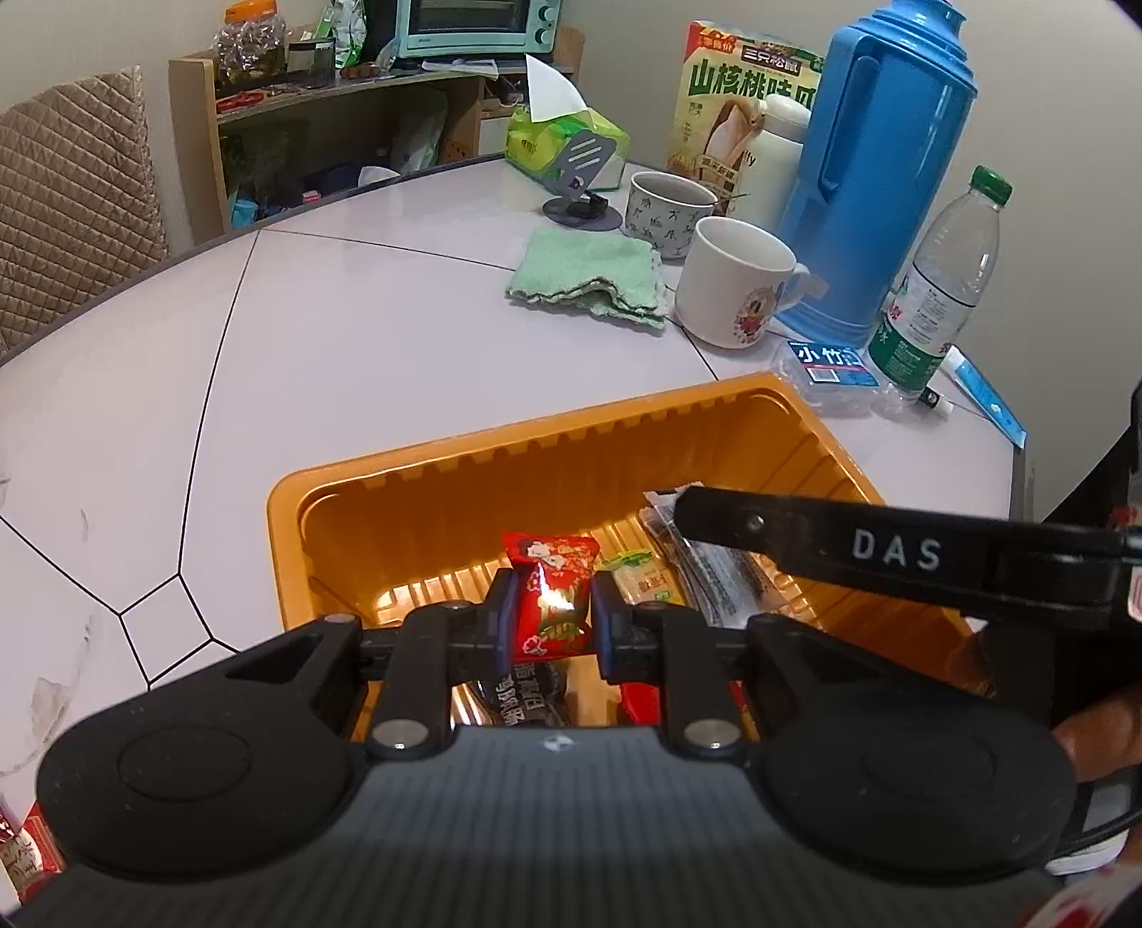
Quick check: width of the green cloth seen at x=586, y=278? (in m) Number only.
0.121
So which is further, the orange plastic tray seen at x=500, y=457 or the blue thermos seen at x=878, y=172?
blue thermos
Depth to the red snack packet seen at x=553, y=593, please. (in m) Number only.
0.143
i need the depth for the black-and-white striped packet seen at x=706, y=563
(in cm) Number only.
24.9
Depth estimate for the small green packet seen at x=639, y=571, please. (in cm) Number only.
25.7
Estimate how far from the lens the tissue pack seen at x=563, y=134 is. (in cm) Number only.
52.2
